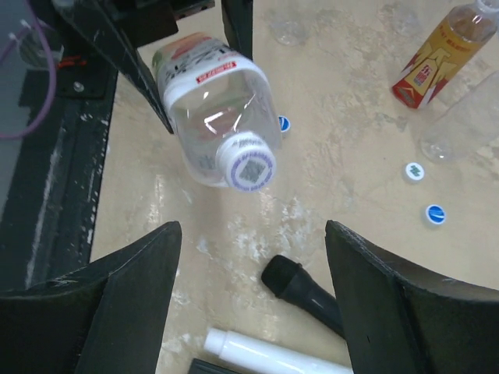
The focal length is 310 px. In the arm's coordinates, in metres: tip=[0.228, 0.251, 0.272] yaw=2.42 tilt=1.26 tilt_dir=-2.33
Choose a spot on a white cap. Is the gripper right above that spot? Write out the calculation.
White cap: pixel (245, 157)
Going straight down, the gripper lands at: (234, 281)
Gap right in the picture ≈ -0.004 m
Gap up in the picture ≈ 0.035 m
Picture right, in the arm's axes = (cos(yaw), sin(yaw)) = (cos(2.42), sin(2.42)) = (-0.751, 0.661)
Picture up, in the arm's axes = (-sin(yaw), cos(yaw)) = (-0.661, -0.751)
Move = gap right · picture right + gap up · picture up = -0.004 · (-0.751, 0.661) + 0.035 · (-0.661, -0.751) = (-0.020, -0.029) m
Target = tip + move = (0.228, 0.251) + (-0.020, -0.029) = (0.208, 0.222) m
Length of the move = √((-0.020)² + (-0.029)²) = 0.035 m
Lined up (within 0.02 m)? 0.035 ≥ 0.02, so no
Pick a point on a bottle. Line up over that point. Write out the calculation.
Bottle: pixel (465, 30)
Going straight down, the gripper lands at: (234, 281)
Gap right in the picture ≈ 0.276 m
Gap up in the picture ≈ 0.288 m
Picture right, in the arm's axes = (cos(yaw), sin(yaw)) = (cos(2.42), sin(2.42)) = (-0.751, 0.661)
Picture up, in the arm's axes = (-sin(yaw), cos(yaw)) = (-0.661, -0.751)
Move = gap right · picture right + gap up · picture up = 0.276 · (-0.751, 0.661) + 0.288 · (-0.661, -0.751) = (-0.398, -0.034) m
Target = tip + move = (0.228, 0.251) + (-0.398, -0.034) = (-0.170, 0.217) m
Length of the move = √((-0.398)² + (-0.034)²) = 0.399 m
Already lined up (within 0.02 m)? 0.399 ≥ 0.02, so no
